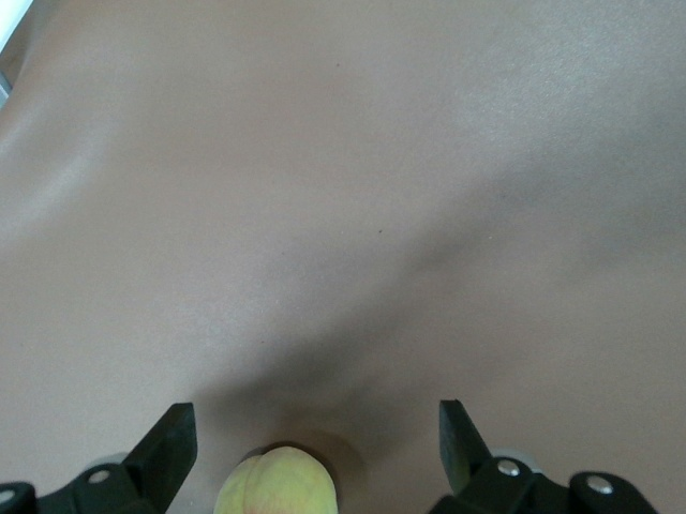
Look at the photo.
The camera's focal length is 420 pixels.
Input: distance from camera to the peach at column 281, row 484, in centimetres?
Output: 26 centimetres
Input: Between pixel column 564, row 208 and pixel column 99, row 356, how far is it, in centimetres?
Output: 34 centimetres
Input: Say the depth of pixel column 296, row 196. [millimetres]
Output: 264 millimetres
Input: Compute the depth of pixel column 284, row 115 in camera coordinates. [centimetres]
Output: 26 centimetres
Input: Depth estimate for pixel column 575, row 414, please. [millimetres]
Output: 246 millimetres
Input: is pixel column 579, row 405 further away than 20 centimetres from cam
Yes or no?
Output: yes
